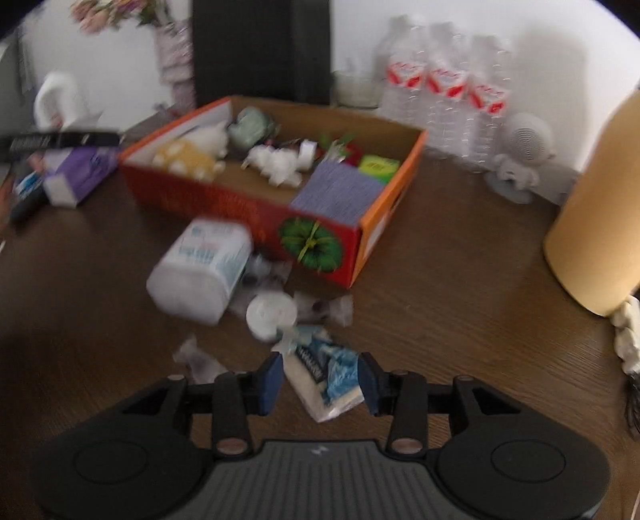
(1) I want to know how far the white tissue pack near (x=200, y=272) is from the white round cap near (x=272, y=312). No need to be exact.
Solution: 6 cm
(2) Out of the spot at pixel (x=256, y=109) and the white tissue pack near (x=200, y=272), which is closer in?
Solution: The white tissue pack near (x=200, y=272)
(3) What's nearer the camera in this picture, the spot at pixel (x=464, y=363) or the spot at pixel (x=375, y=233)?
Solution: The spot at pixel (x=464, y=363)
